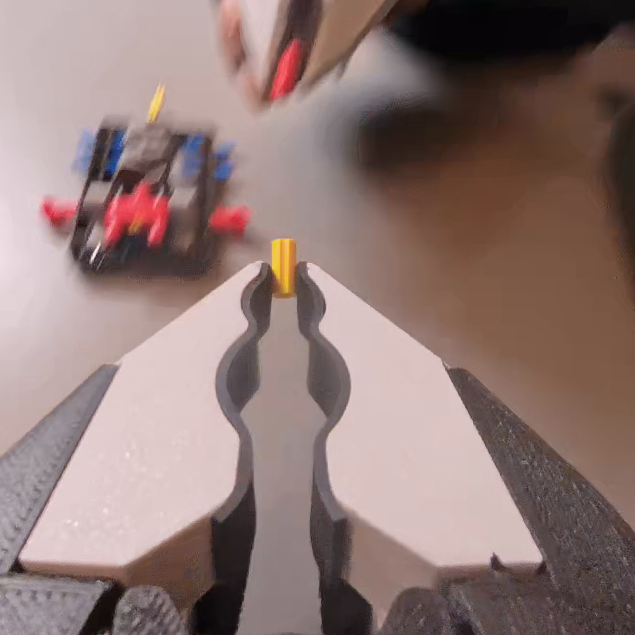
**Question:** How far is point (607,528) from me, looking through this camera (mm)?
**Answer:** 71 millimeters.

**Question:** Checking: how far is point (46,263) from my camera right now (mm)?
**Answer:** 212 millimeters.

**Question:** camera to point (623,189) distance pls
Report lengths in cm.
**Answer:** 28.6 centimeters.

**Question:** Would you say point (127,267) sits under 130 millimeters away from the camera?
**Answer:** No.

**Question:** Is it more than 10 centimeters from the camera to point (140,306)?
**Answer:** Yes.

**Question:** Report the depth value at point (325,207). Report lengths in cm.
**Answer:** 25.6 centimeters.

